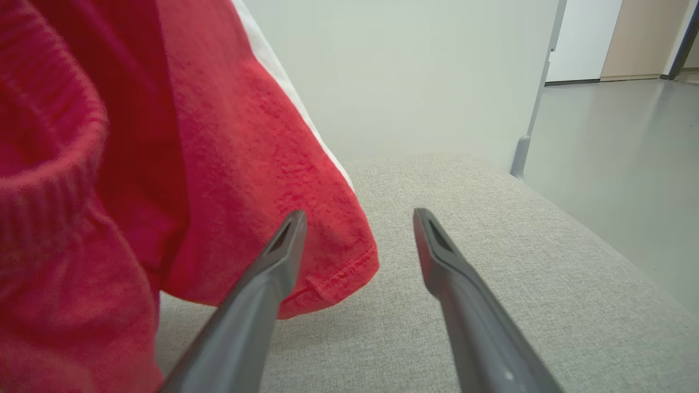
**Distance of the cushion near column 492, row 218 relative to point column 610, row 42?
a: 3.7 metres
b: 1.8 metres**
a

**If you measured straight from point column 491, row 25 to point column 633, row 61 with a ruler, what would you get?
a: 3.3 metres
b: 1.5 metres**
a

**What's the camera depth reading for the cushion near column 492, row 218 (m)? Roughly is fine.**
0.3 metres

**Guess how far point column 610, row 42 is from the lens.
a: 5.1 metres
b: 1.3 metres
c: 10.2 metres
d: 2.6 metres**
d

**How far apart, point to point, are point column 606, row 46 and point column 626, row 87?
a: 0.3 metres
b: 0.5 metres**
b

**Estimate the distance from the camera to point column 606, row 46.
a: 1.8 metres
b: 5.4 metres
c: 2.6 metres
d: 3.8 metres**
c

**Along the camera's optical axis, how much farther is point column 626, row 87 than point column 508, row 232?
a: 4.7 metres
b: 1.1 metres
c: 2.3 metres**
c

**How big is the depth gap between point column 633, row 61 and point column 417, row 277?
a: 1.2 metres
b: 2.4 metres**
b

